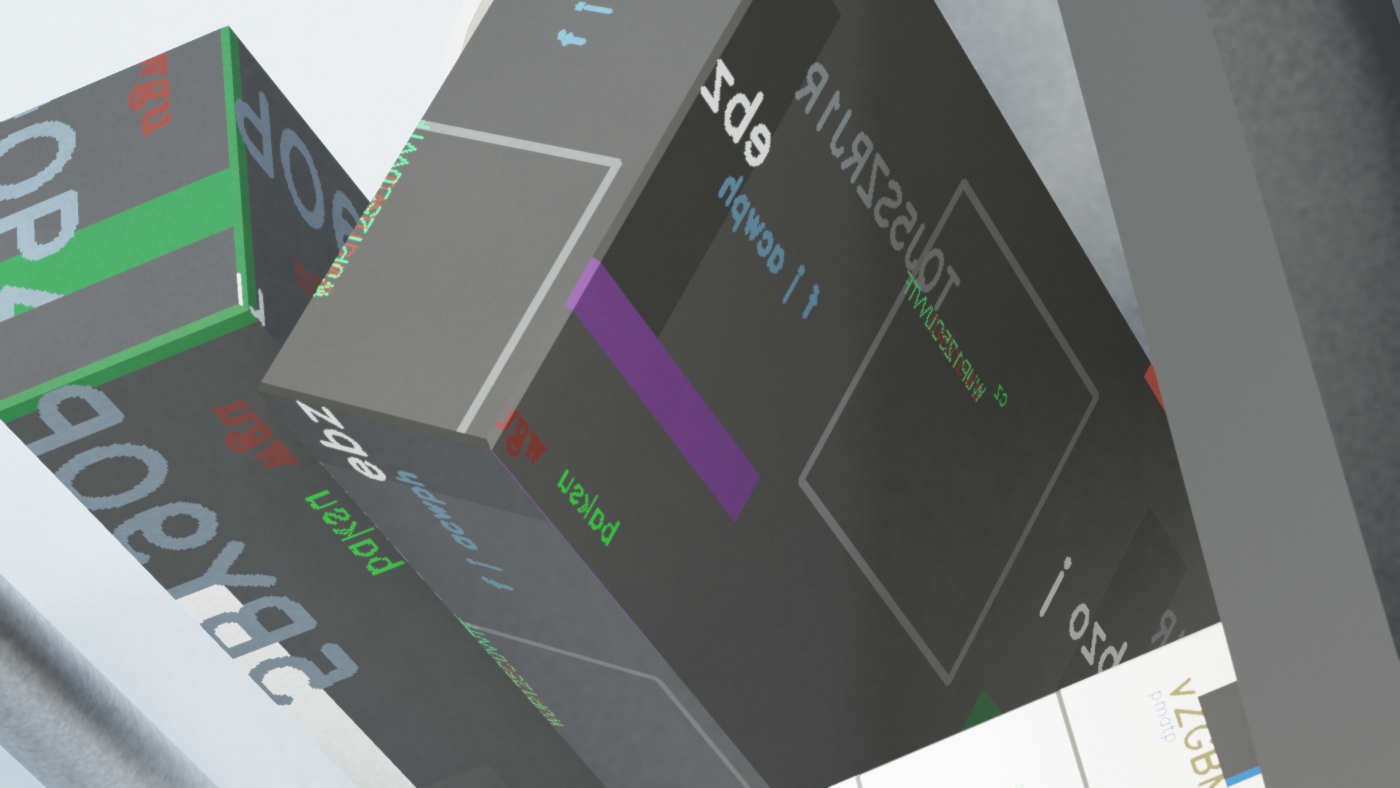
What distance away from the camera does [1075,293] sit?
1.865 ft

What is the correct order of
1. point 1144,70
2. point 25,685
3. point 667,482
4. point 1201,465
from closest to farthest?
point 1201,465, point 1144,70, point 667,482, point 25,685

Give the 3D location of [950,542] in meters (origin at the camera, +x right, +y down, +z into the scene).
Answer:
(0.033, 0.019, 0.555)

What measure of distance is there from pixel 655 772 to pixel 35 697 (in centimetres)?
12.3

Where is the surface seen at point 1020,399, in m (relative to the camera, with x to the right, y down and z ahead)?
(0.043, 0.001, 0.562)

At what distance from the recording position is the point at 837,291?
1.718 feet

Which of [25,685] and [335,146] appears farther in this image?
[335,146]

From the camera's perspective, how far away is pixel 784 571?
0.526 metres

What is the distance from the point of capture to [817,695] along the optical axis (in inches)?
21.14

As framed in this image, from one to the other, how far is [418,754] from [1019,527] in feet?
0.284

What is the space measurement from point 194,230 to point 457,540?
1.93 inches

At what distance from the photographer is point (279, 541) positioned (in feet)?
1.748

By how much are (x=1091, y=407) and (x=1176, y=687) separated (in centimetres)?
13.5

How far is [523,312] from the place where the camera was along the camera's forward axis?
484 millimetres

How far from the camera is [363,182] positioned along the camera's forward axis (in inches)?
30.48

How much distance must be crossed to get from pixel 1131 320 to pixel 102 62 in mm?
241

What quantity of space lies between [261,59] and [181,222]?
29.8cm

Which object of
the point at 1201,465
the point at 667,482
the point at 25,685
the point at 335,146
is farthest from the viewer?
the point at 335,146

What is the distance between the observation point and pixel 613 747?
0.550 meters

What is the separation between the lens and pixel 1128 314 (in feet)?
2.234

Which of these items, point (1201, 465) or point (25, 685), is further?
point (25, 685)

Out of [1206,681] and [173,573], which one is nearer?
[1206,681]

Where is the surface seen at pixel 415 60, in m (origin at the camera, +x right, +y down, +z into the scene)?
(-0.053, -0.062, 0.787)
